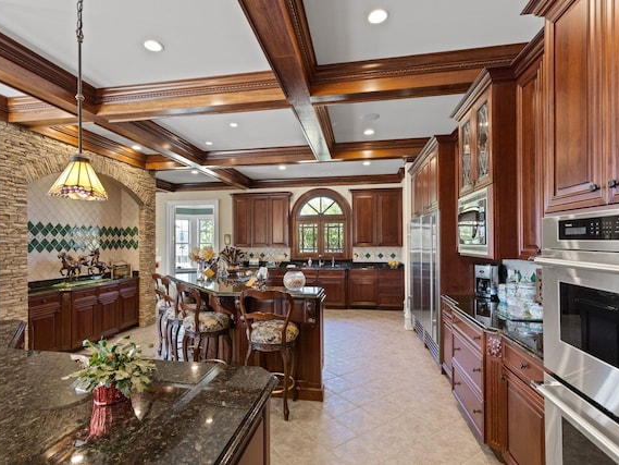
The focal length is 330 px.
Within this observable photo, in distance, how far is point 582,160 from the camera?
138 cm

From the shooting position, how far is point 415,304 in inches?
206

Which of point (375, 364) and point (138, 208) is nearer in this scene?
point (375, 364)

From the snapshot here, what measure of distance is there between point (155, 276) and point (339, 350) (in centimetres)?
264

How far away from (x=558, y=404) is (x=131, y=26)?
3224 millimetres

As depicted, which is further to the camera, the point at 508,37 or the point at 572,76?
the point at 508,37

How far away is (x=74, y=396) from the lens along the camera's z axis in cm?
124

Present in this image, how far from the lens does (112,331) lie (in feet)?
16.5

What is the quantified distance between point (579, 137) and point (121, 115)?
3652 mm

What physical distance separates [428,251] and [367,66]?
2.50 m

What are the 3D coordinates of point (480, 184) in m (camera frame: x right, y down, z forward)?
(1.36, -0.38, 2.65)

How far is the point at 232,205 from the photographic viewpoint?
26.5ft

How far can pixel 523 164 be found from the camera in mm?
2311

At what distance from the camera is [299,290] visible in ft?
10.7

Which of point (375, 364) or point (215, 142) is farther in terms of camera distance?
point (215, 142)

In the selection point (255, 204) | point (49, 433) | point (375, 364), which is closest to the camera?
point (49, 433)

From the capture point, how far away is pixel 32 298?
3.77 meters

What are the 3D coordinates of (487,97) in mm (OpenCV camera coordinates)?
(1315, -996, 2459)

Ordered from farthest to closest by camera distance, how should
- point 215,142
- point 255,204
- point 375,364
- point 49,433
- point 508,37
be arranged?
1. point 255,204
2. point 215,142
3. point 375,364
4. point 508,37
5. point 49,433

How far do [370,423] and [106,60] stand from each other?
146 inches

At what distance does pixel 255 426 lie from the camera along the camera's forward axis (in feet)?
4.00

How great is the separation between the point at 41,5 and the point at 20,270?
2.85m

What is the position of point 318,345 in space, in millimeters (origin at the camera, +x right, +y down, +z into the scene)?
(82, 1109, 3218)
